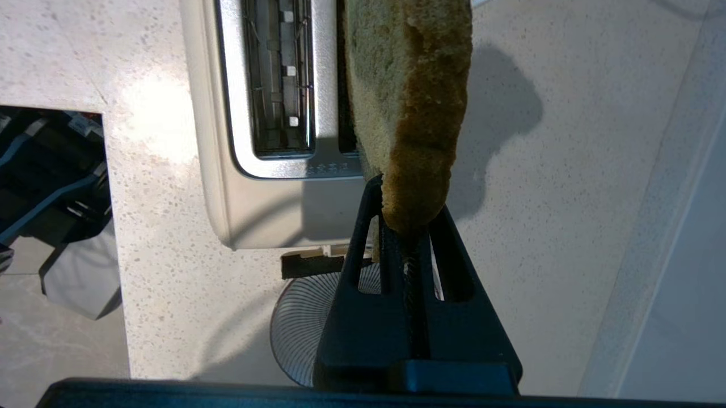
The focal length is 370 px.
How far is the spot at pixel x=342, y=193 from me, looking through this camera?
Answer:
7.5 inches.
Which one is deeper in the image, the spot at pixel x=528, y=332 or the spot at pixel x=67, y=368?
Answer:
Farther: the spot at pixel x=67, y=368
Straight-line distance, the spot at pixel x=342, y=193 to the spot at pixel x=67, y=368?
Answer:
It's about 67.0 inches.
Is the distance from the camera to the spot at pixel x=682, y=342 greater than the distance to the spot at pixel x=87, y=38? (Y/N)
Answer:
Y
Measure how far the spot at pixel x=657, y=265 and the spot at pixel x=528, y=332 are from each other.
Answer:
roughly 7.0 inches
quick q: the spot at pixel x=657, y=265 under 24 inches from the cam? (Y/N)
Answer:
Y
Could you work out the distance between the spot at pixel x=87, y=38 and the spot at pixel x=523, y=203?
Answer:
~17.4 inches
